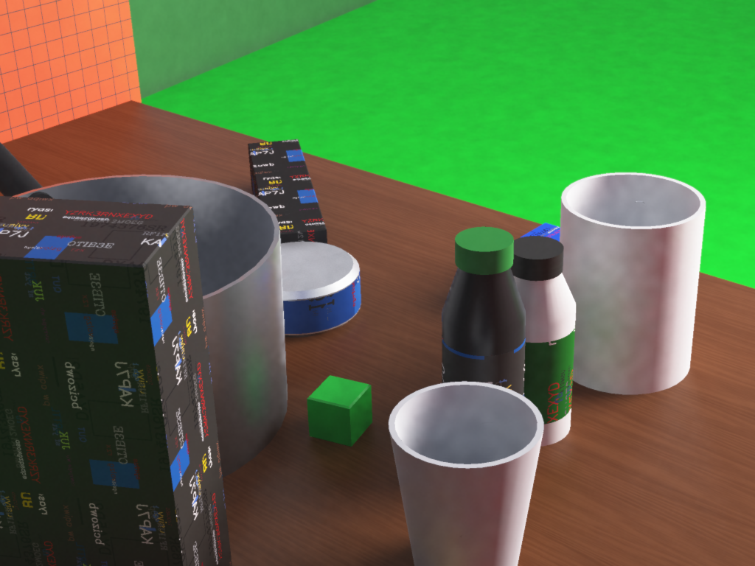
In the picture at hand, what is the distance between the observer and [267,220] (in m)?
0.734

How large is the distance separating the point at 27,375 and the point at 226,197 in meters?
0.286

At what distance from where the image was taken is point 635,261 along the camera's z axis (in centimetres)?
71.1

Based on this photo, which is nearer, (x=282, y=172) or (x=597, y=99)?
(x=282, y=172)

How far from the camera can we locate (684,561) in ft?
2.016

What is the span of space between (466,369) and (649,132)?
3100mm

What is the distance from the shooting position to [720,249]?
9.526 ft

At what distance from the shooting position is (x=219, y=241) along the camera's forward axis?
789mm

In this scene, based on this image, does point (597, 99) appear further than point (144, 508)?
Yes

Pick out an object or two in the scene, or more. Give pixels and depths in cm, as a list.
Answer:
- mug (632, 278): 71.6 cm
- cup (466, 495): 55.5 cm

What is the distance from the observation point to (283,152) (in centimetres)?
102.3

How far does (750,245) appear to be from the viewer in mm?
2916

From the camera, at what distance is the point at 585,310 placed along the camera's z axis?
0.740m

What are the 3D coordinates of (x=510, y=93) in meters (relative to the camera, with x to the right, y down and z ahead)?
(0.429, -0.612, 3.965)

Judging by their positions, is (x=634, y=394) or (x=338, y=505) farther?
(x=634, y=394)

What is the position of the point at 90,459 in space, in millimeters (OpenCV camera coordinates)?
(-120, 74, 516)

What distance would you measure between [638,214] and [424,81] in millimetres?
3376

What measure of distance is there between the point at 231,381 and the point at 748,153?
3013mm
